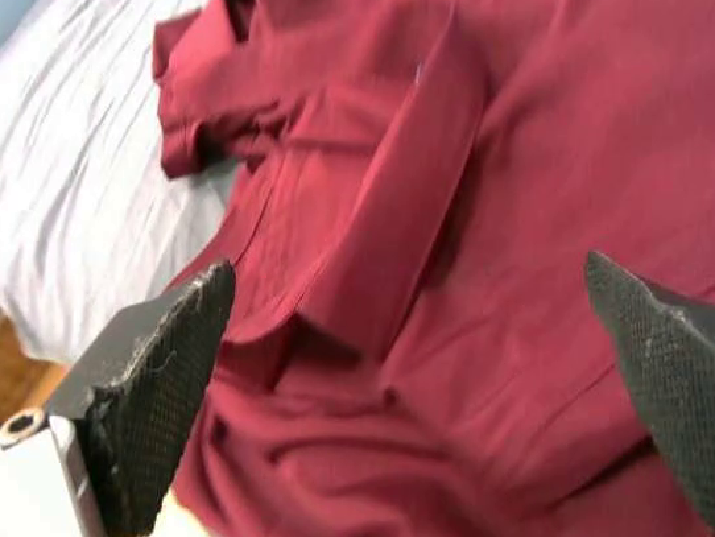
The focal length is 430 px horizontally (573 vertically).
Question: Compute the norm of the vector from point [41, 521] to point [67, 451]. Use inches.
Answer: 0.3 inches

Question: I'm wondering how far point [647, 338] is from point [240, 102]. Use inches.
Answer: 12.8 inches

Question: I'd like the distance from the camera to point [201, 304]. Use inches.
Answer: 3.9 inches

